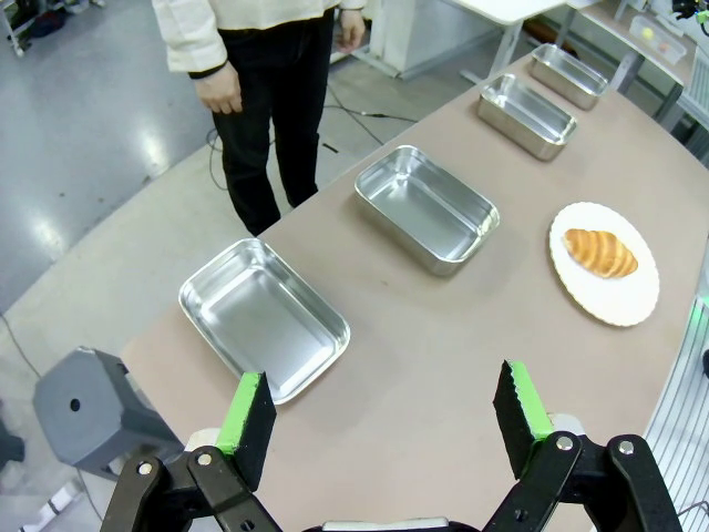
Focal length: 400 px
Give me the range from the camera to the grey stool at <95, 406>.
~80.0 cm
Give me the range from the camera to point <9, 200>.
~161.0 cm
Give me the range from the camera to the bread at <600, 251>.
~52.7 cm
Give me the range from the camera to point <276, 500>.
~38.6 cm
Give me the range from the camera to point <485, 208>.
~53.8 cm
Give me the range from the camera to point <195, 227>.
~160.3 cm
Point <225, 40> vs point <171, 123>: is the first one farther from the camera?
no
